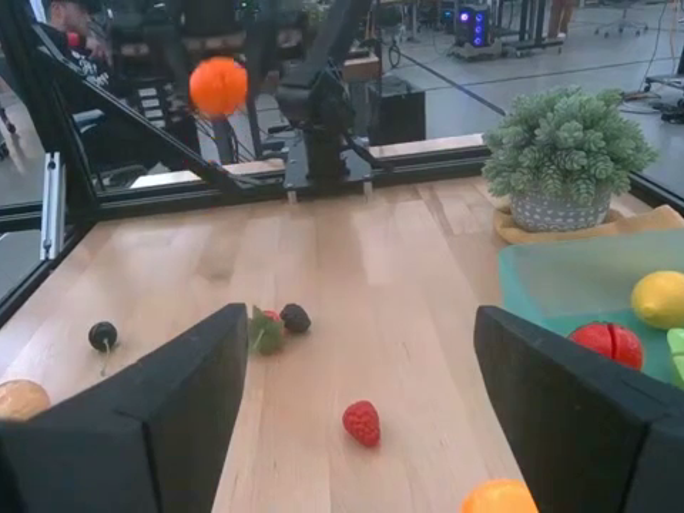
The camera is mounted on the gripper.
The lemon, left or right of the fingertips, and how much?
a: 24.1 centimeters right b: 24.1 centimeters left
a: 24.1 centimeters right

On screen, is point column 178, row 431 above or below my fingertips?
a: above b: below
b: below

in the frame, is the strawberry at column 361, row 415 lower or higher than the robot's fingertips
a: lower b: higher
a: lower

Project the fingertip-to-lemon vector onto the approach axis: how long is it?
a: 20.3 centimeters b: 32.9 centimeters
a: 20.3 centimeters

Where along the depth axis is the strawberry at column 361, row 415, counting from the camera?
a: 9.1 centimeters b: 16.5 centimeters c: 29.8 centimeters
c: 29.8 centimeters

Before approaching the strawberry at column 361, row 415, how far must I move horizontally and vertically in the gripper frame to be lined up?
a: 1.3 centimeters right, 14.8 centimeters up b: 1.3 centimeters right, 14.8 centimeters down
b: 1.3 centimeters right, 14.8 centimeters down

